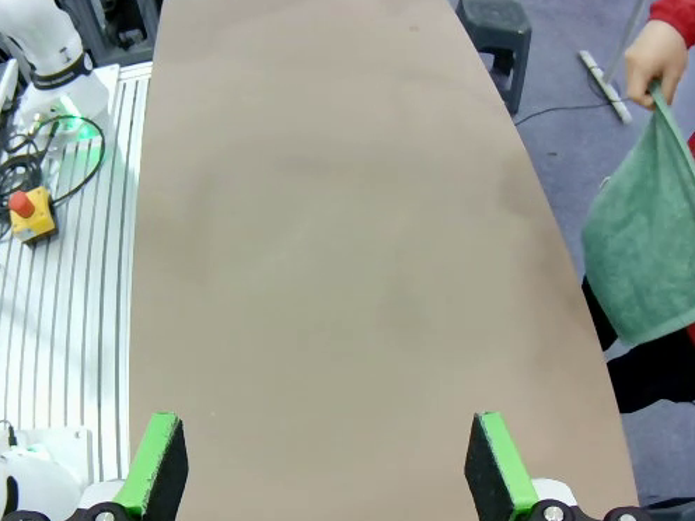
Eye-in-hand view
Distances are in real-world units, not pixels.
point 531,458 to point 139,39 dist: 2.4 meters
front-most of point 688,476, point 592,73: Point 688,476
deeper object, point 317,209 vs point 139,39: Point 139,39
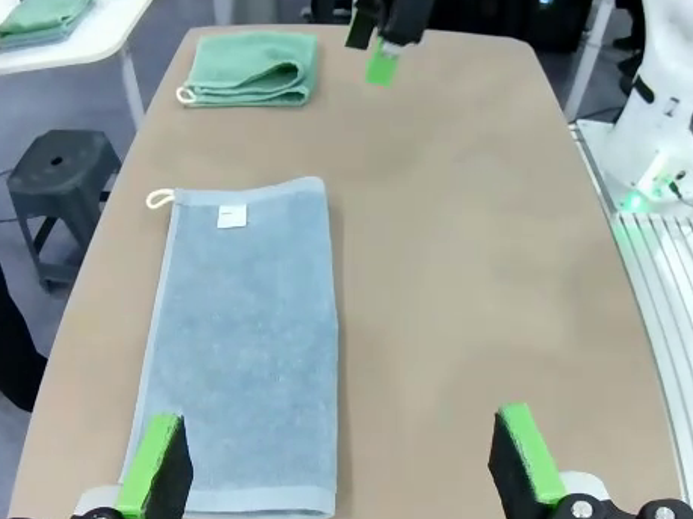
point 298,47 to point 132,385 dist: 0.6 meters
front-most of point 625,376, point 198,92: Point 625,376
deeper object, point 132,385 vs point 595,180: Point 595,180
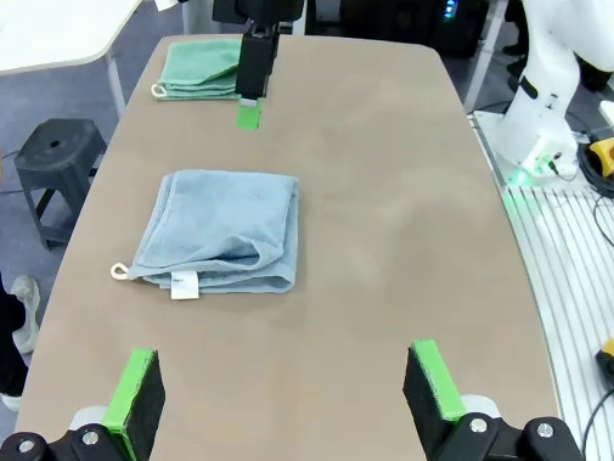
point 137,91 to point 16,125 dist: 1.8 meters
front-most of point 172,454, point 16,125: Point 172,454
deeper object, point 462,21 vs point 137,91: Point 462,21
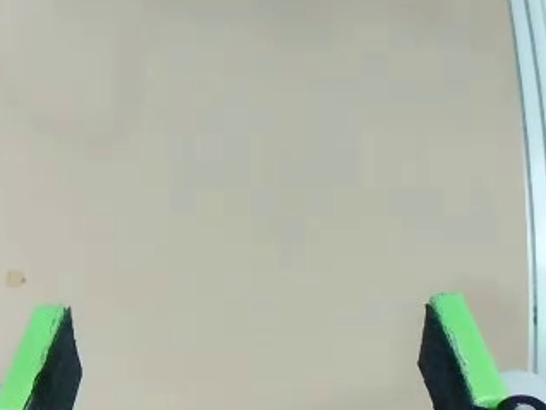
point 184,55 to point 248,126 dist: 0.1 meters
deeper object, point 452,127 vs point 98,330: Point 452,127
